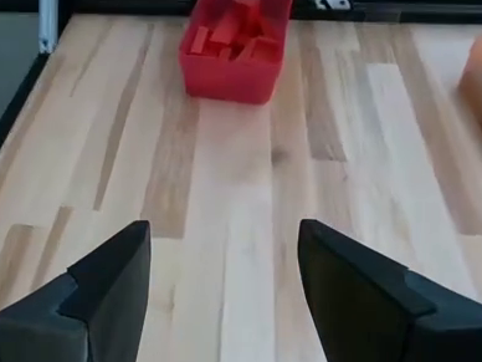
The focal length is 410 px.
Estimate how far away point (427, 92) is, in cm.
52.1
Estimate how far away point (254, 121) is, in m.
0.498
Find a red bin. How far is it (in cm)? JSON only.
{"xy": [236, 80], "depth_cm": 49.7}
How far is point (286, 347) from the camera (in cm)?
33.1
